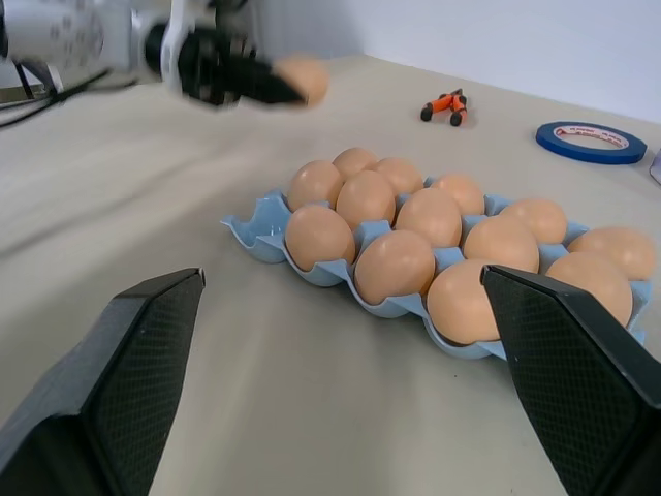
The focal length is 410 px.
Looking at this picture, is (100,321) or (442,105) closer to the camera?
(100,321)

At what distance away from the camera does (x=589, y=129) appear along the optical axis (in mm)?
506

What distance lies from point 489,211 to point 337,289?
0.405 feet

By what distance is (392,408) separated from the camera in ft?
0.624

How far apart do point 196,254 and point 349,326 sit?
12.5cm

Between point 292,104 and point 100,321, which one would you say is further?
point 292,104

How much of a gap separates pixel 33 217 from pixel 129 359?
0.347 metres

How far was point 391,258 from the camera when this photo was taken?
0.216 meters

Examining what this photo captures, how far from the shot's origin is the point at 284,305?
25.0 centimetres

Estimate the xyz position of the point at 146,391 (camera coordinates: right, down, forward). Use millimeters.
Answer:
(-30, 24, 68)

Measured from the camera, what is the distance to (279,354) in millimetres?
217

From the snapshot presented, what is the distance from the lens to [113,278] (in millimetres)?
267

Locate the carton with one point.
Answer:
(253, 230)

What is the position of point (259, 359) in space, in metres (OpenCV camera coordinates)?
(-0.035, 0.059, 0.214)

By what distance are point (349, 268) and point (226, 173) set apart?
223mm

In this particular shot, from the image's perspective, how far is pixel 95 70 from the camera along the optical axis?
12.02 inches

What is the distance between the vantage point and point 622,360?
6.0 cm

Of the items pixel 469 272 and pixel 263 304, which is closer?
pixel 469 272
